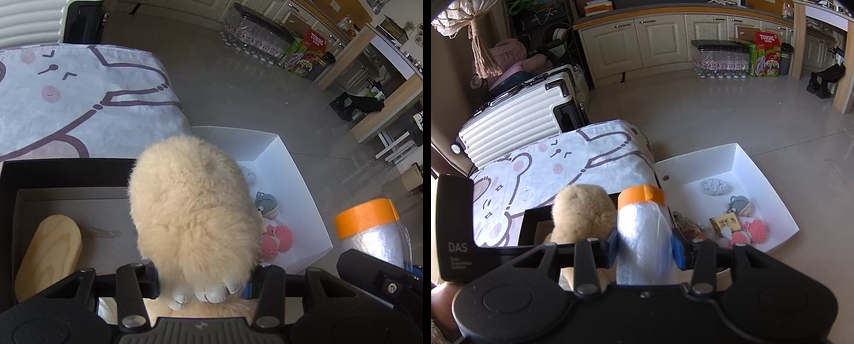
the black box at (7, 175) depth from viewpoint - 127 millimeters
depth difference (the point at (117, 253) farther than the fluffy beige plush toy at (192, 206)) - 83 millimeters
the white box at (302, 199) behind the point at (178, 253) (depth) - 400 millimeters
farther one between the point at (204, 82) and the point at (256, 160) - the point at (204, 82)
the point at (61, 82) camera range - 280 millimeters
camera depth of the point at (311, 162) - 826 millimeters
sensor-to-point at (382, 281) distance - 79 millimeters
